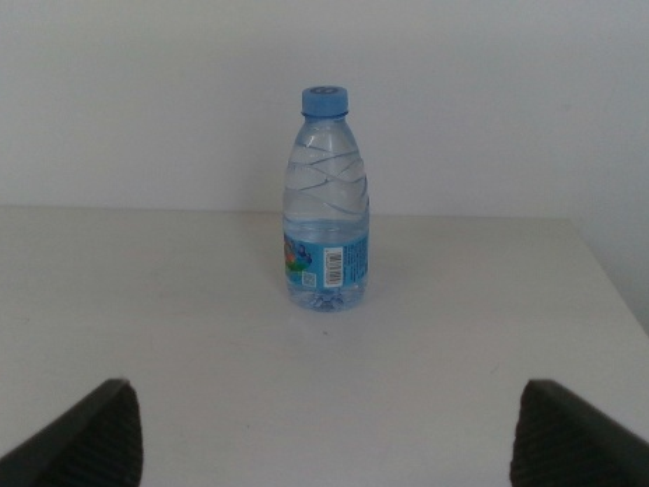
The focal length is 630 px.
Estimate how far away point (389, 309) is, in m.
0.50
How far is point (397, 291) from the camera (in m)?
0.52
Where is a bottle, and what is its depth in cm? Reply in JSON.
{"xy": [323, 195], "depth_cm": 45.2}
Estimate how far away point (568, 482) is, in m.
0.10
